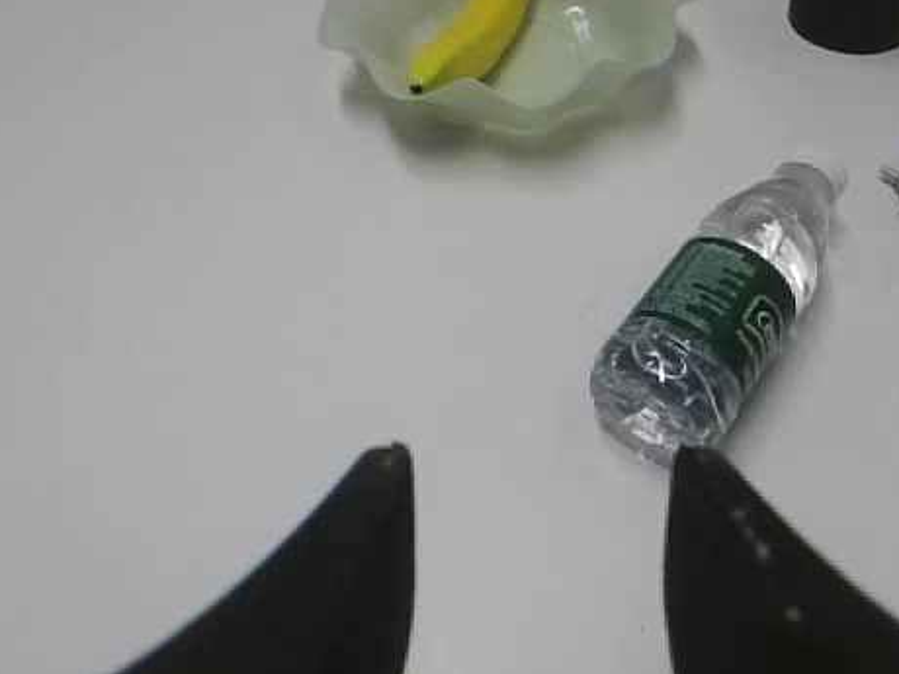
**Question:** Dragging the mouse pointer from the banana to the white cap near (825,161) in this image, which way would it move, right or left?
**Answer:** right

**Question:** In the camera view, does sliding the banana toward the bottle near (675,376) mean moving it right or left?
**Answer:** right

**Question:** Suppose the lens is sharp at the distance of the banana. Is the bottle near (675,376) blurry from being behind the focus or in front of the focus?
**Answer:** in front of the focus

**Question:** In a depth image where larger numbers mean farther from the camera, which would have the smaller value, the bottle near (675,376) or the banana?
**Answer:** the bottle

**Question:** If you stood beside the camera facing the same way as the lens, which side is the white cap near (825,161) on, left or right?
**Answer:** right

